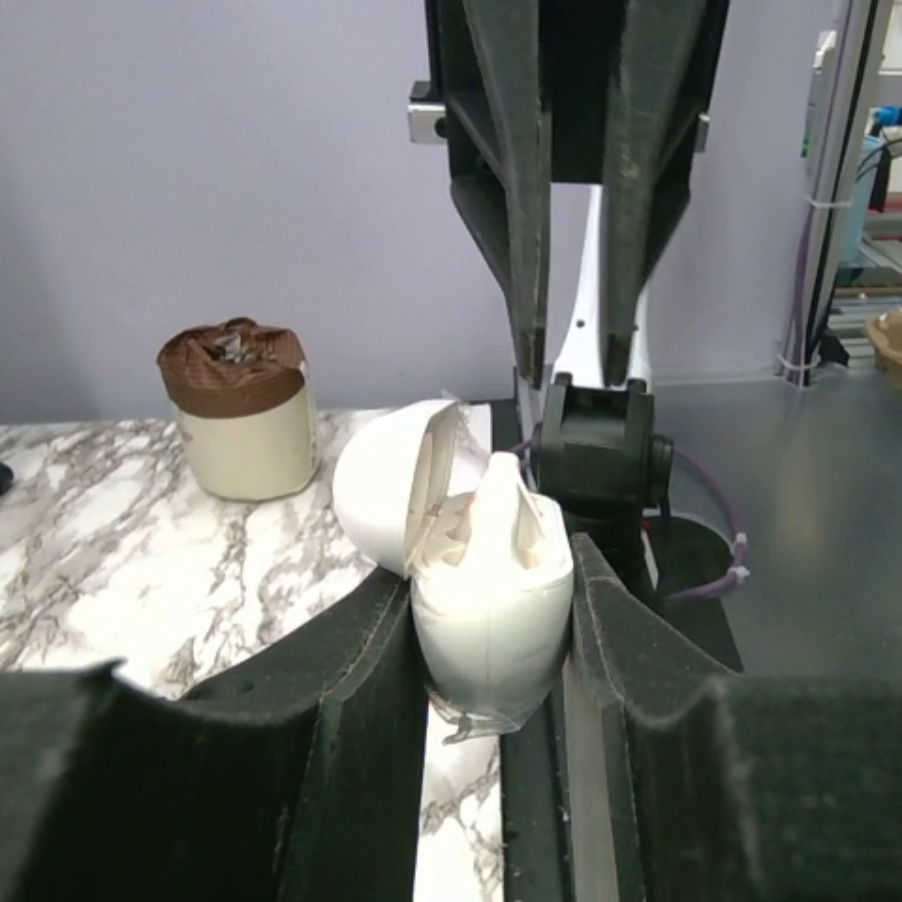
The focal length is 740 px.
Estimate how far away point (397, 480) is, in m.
0.103
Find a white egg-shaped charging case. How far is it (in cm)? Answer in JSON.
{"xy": [485, 555], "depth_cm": 10.2}
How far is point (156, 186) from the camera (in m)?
0.663
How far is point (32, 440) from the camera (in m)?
0.705
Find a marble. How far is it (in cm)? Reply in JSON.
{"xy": [106, 559], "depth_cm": 56.5}
